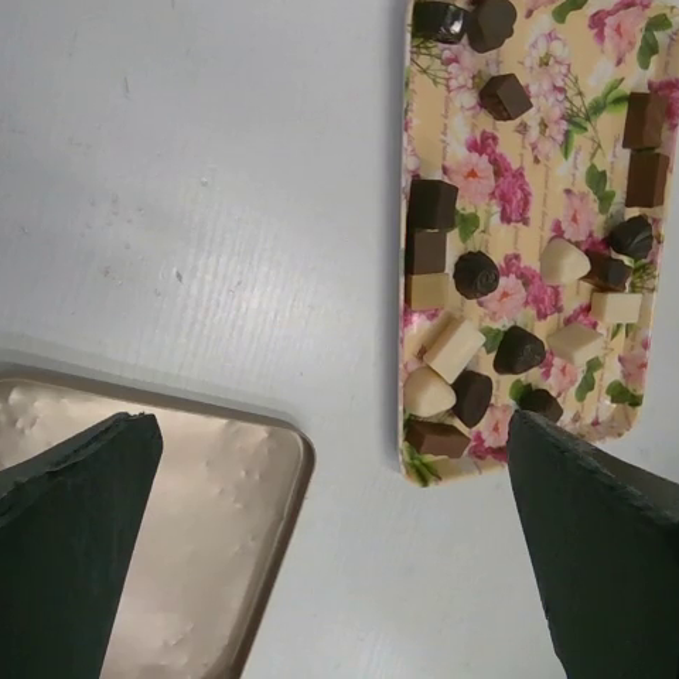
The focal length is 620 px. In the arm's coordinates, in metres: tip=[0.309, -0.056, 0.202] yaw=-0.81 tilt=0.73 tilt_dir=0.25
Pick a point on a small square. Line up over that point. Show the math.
Small square: pixel (432, 194)
Where the gripper would land: (186, 297)
Error right in the image ≈ 0.132 m
Error up in the image ≈ 0.051 m
Image right, in the arm's axes = (cos(yaw), sin(yaw)) = (cos(-0.81), sin(-0.81)) = (0.689, -0.724)
Image up, in the arm's axes = (-sin(yaw), cos(yaw)) = (0.724, 0.689)
Move = error right · image right + error up · image up = 0.132 · (0.689, -0.724) + 0.051 · (0.724, 0.689) = (0.128, -0.060) m
New position = tip + move = (0.309, -0.056) + (0.128, -0.060) = (0.437, -0.116) m
Distance to move = √(0.128² + (-0.060)²) = 0.141 m
Already lined up (within 0.02 m)? 0.141 ≥ 0.02, so no
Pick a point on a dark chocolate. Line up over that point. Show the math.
Dark chocolate: pixel (522, 350)
Where the gripper would land: (186, 297)
Error right in the image ≈ 0.208 m
Error up in the image ≈ -0.046 m
Image right, in the arm's axes = (cos(yaw), sin(yaw)) = (cos(-0.81), sin(-0.81)) = (0.689, -0.724)
Image up, in the arm's axes = (-sin(yaw), cos(yaw)) = (0.724, 0.689)
Move = error right · image right + error up · image up = 0.208 · (0.689, -0.724) + (-0.046) · (0.724, 0.689) = (0.110, -0.182) m
New position = tip + move = (0.309, -0.056) + (0.110, -0.182) = (0.419, -0.238) m
Distance to move = √(0.110² + (-0.182)²) = 0.213 m
Already lined up (within 0.02 m)? 0.213 ≥ 0.02, so no
